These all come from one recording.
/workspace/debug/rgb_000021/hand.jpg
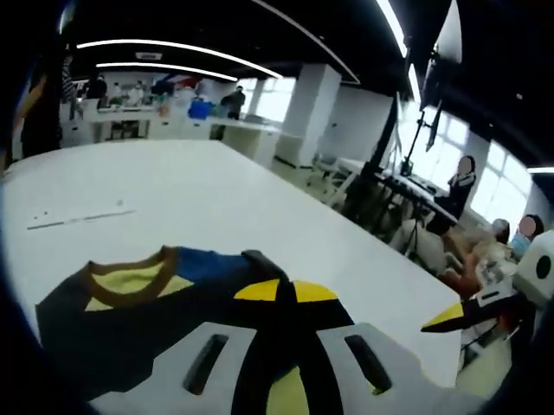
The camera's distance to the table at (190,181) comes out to 15.8 inches.
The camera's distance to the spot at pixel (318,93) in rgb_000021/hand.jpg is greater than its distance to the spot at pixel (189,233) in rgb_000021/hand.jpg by 125.2 inches.
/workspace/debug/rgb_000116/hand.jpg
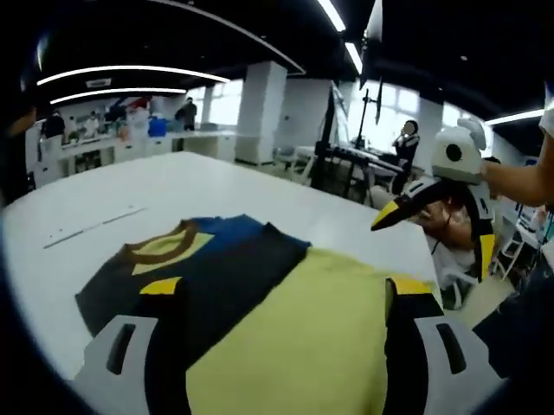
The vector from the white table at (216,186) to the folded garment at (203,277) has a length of 13.5 inches.
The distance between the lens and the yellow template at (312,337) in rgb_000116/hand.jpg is 5.7 inches.
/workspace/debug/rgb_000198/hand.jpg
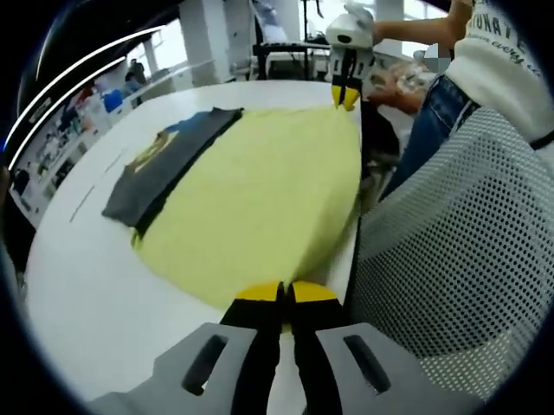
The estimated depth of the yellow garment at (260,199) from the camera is 8.0 inches.
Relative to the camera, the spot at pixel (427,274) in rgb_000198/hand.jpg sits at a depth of 3.4 inches.
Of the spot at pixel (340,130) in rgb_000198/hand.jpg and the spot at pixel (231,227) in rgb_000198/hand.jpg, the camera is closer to the spot at pixel (231,227) in rgb_000198/hand.jpg.
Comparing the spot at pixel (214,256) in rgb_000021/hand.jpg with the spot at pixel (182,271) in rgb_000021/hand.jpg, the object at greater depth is the spot at pixel (214,256) in rgb_000021/hand.jpg.
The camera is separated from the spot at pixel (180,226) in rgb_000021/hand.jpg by 10.1 inches.
